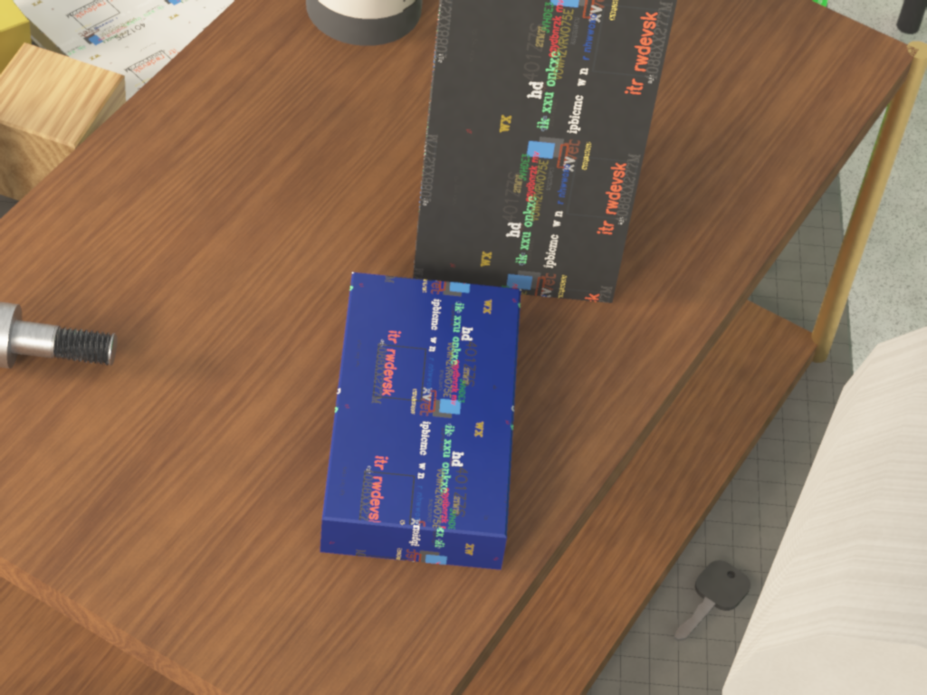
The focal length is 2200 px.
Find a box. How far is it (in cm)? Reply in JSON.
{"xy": [424, 423], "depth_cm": 75.2}
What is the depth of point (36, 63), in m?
1.08
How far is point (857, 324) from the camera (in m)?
2.33
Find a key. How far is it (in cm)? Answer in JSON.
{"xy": [715, 594], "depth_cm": 98.5}
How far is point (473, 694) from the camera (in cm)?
93.0
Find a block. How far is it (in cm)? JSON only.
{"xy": [49, 113], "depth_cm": 106.4}
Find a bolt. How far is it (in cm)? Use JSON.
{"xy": [50, 340], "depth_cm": 76.6}
